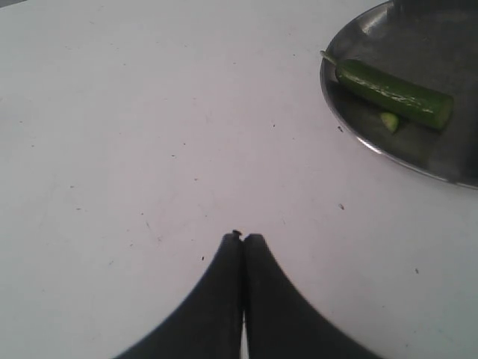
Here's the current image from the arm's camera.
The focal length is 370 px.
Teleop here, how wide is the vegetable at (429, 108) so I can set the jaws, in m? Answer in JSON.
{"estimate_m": 0.026}
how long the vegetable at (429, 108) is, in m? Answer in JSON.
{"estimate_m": 0.094}
